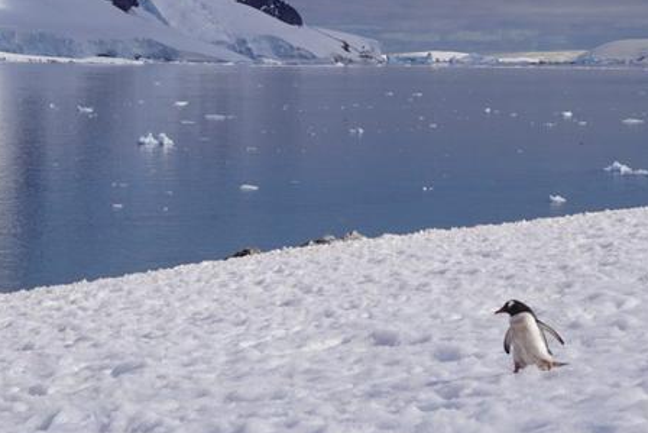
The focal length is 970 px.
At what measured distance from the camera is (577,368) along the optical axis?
28.8 ft

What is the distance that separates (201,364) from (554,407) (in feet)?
15.5

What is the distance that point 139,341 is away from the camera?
1284cm

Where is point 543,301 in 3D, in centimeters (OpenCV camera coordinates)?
(282, 110, 1253)

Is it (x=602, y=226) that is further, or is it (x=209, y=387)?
(x=602, y=226)

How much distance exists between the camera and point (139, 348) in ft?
40.4

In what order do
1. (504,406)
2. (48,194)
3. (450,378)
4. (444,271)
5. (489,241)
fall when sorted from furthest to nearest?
(48,194), (489,241), (444,271), (450,378), (504,406)

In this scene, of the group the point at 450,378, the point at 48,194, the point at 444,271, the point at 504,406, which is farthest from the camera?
the point at 48,194

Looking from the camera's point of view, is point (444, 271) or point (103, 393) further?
point (444, 271)

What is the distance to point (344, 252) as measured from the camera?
68.4 ft

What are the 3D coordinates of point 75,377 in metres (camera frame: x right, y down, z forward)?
(-2.89, 1.87, 11.16)

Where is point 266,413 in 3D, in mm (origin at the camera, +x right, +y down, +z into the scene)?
(-509, 1754, 8573)

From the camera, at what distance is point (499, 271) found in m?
15.6

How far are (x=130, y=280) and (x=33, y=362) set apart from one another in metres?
7.35

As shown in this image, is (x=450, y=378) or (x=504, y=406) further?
(x=450, y=378)

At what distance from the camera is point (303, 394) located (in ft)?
29.9

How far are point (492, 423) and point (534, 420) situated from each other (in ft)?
1.02

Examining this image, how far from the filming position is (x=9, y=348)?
43.4 ft

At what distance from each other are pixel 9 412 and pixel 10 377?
1.61m

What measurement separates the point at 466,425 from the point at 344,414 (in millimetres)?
1283

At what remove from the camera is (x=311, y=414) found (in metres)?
8.33

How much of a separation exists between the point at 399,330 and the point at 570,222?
12.6m

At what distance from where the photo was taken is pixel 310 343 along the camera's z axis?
37.8 ft
